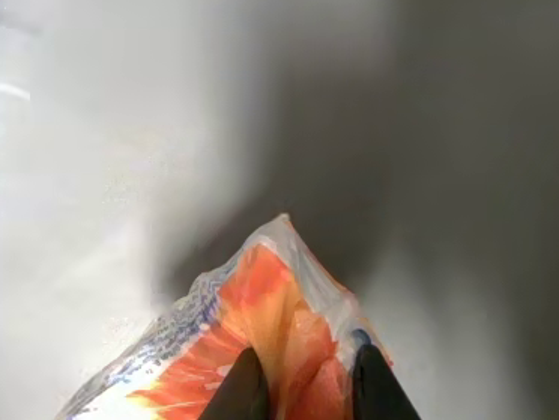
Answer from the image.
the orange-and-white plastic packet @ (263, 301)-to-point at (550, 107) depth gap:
3 centimetres
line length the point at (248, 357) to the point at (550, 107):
11 centimetres
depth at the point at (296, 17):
14 centimetres
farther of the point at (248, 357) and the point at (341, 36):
The point at (341, 36)
